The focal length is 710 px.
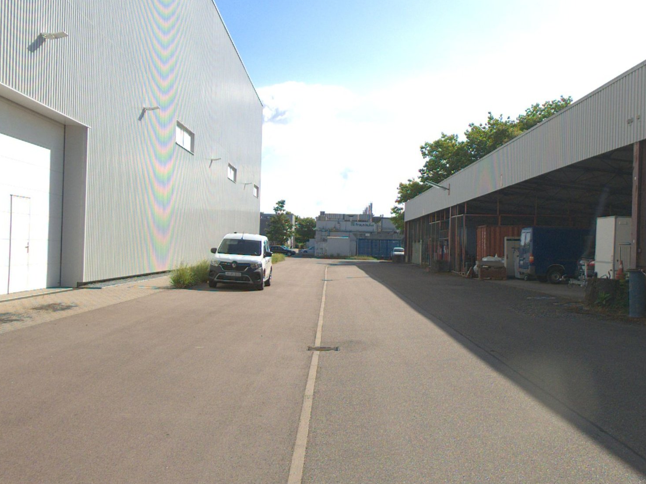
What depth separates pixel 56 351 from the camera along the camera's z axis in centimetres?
956

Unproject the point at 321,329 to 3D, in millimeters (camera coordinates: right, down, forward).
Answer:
(-24, 1628, 13765)

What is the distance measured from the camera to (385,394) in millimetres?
7548

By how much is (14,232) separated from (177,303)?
13.8 feet

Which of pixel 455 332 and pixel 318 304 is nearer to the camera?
pixel 455 332

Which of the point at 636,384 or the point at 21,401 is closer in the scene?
the point at 21,401

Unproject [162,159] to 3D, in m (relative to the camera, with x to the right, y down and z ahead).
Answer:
(-6.57, -3.24, 29.26)

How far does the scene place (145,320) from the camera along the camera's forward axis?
1364 centimetres

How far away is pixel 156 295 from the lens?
19658 mm

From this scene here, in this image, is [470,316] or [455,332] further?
[470,316]

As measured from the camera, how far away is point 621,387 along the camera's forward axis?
759cm

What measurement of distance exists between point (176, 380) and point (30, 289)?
38.9 ft

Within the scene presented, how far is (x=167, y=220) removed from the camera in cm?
3033

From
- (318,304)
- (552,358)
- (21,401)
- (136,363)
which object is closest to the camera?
(21,401)

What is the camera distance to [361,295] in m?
22.6

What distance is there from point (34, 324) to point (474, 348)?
7288mm

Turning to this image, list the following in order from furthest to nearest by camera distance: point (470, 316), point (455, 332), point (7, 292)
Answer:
1. point (7, 292)
2. point (470, 316)
3. point (455, 332)

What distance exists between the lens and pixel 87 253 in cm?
2064

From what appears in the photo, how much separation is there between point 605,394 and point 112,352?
6276 millimetres

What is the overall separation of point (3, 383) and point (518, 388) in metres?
5.41

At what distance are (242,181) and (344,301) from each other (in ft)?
118

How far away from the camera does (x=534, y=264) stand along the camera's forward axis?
29.2m

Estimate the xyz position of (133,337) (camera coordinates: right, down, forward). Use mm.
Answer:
(-3028, 1459, 11423)
